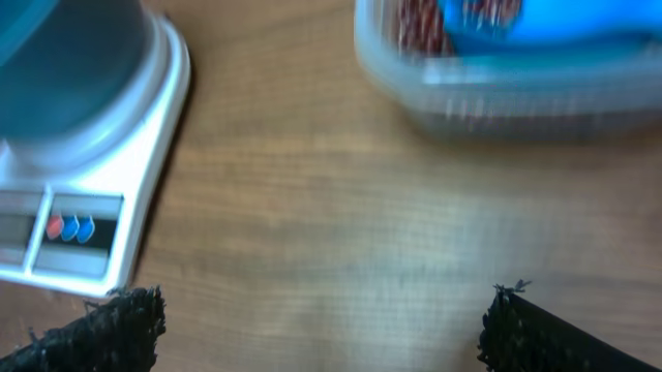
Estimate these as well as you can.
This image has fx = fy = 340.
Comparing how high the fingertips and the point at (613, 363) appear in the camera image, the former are higher.
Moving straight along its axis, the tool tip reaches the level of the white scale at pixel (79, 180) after 13 centimeters.
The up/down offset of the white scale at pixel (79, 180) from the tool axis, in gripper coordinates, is 2 centimeters down.
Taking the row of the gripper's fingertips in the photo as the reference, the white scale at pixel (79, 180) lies above it.
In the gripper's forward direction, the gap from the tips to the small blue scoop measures 5 centimeters.
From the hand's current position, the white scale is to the left.
